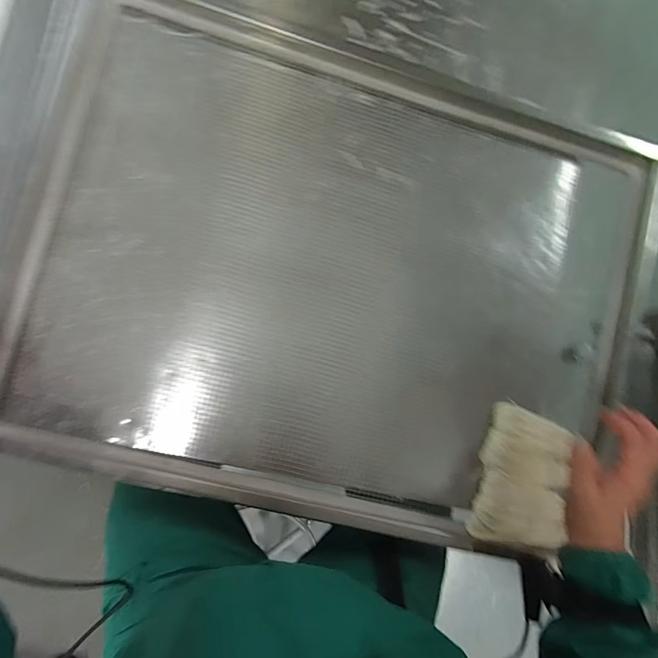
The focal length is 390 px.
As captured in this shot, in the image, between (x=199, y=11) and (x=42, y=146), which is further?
(x=199, y=11)

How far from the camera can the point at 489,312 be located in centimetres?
56.8

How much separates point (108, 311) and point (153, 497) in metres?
0.243

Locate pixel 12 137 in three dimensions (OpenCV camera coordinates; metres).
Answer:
(-0.374, -0.219, 0.468)

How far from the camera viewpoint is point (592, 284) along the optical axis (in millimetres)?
615

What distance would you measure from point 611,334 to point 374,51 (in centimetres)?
50.4

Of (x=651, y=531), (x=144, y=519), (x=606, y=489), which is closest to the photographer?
(x=606, y=489)

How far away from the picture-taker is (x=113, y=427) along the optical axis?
0.448 meters

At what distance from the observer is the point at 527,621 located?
1.380 feet

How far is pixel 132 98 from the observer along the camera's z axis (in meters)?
0.505

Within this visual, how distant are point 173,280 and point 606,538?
575 millimetres

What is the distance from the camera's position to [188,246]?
504 mm

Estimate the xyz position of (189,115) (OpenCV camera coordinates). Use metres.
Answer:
(-0.179, -0.264, 0.522)

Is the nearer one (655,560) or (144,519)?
(144,519)

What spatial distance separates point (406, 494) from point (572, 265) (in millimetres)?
430

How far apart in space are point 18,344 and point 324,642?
46.3cm

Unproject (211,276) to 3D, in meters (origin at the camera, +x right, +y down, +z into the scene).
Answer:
(-0.154, -0.062, 0.506)

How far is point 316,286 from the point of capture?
1.674 feet

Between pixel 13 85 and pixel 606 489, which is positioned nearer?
pixel 606 489

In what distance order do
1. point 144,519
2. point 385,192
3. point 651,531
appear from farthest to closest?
point 651,531, point 385,192, point 144,519

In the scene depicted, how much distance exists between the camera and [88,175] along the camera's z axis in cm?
48.6

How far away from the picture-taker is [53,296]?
463 mm

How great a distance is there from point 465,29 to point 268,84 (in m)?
0.279
